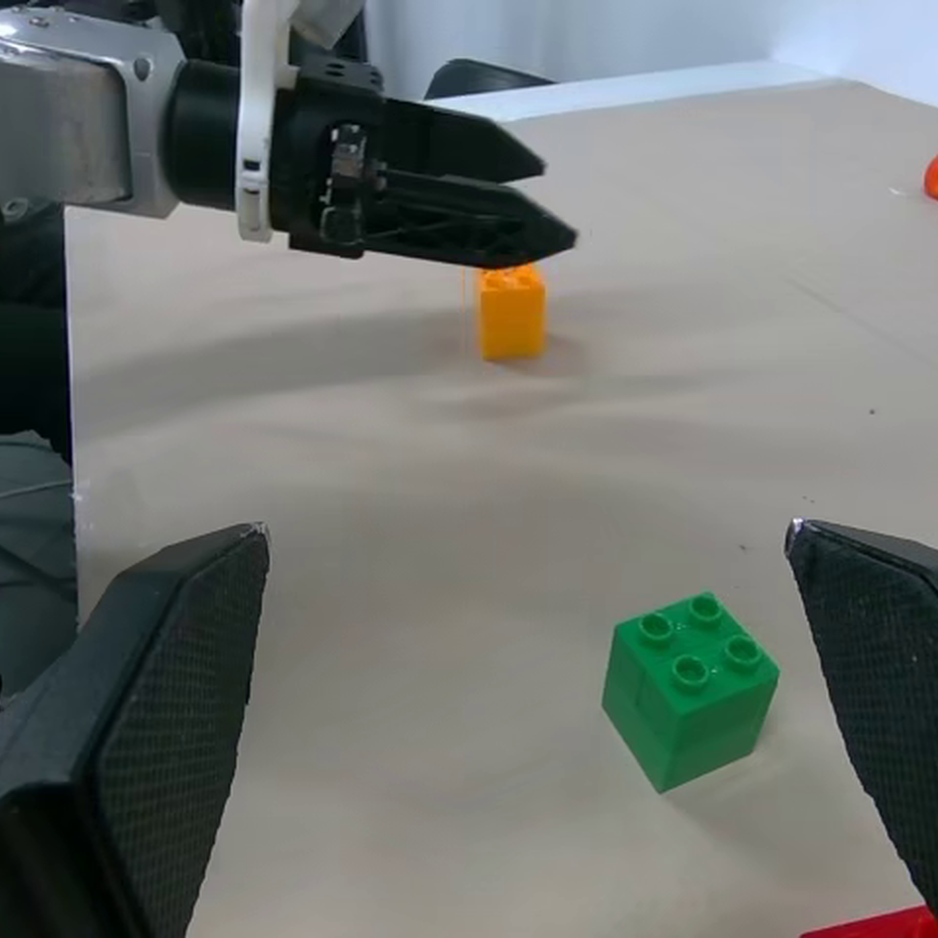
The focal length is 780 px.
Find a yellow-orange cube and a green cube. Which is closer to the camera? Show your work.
Yellow-orange cube: at (511, 294), depth ≈ 35.7 cm
Green cube: at (688, 682), depth ≈ 18.6 cm
Compare the depths: 18.6 < 35.7
Closer: green cube
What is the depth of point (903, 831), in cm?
7.7
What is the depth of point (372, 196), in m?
0.246
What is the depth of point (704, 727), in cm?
19.2
